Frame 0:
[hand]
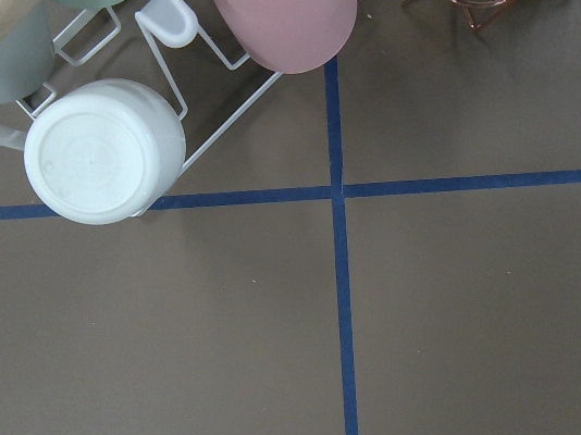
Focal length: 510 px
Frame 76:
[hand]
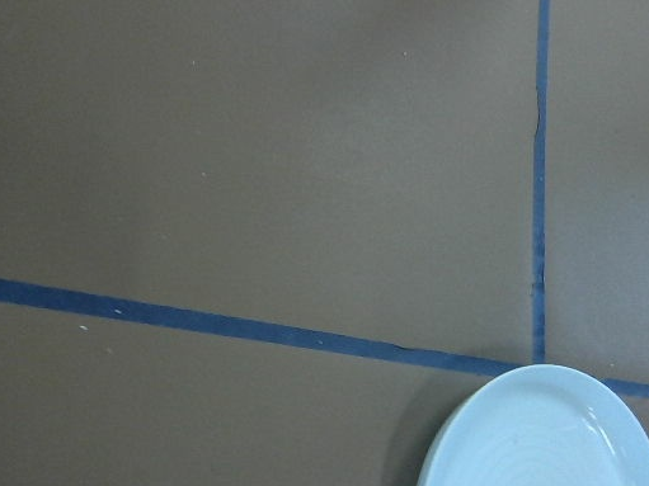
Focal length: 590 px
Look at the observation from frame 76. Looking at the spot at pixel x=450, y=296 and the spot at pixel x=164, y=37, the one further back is the spot at pixel x=450, y=296.
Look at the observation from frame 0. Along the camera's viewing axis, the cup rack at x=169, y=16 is 8.6 inches out.
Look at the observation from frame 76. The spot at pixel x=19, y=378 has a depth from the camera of 9.9 inches.
